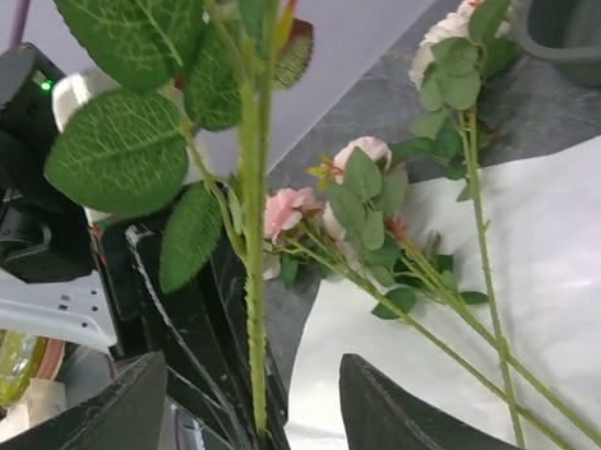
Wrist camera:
[INFO] sideways move to the thin green stem near (467, 123): Right 19.8 centimeters
[INFO] TCP lateral offset to the paper near (577, 231): Right 24.6 centimeters
[INFO] forward reach from the jaw tips to the paper near (577, 231): 19.9 centimeters
[INFO] forward fingertip travel left to the thin green stem near (467, 123): 33.8 centimeters
